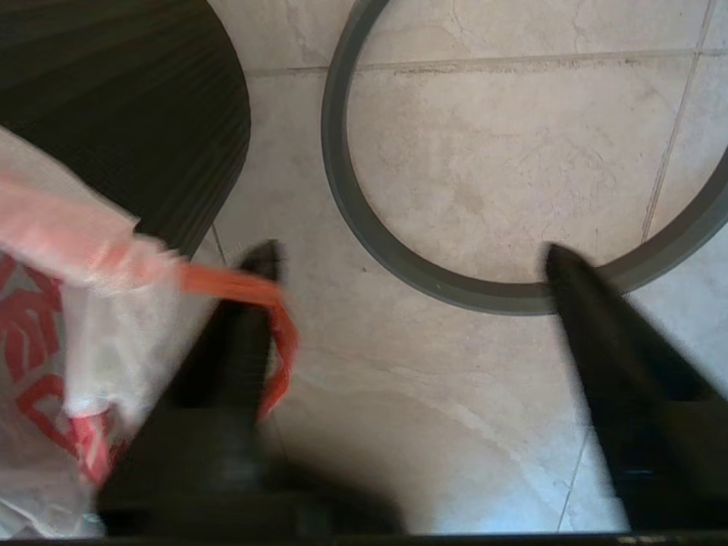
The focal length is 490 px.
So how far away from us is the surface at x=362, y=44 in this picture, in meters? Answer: approx. 0.266 meters
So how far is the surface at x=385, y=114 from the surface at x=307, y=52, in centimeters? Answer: approx. 5.5 centimeters
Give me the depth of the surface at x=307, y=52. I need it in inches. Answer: approx. 10.8 inches
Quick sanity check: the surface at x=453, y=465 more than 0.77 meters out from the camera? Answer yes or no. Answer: no
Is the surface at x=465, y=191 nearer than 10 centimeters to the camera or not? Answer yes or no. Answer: no
